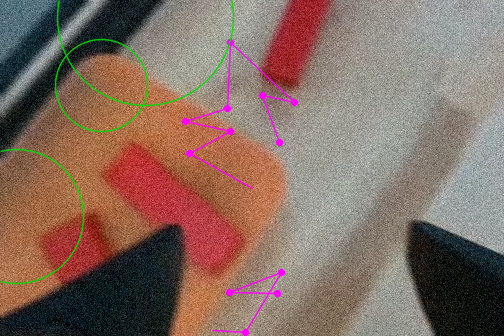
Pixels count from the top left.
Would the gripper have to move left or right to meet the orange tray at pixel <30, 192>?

Aligning the TCP with the orange tray at pixel <30, 192> requires a shift to the left.

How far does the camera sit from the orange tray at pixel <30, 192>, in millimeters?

The photo places the orange tray at pixel <30, 192> at a depth of 237 millimeters.

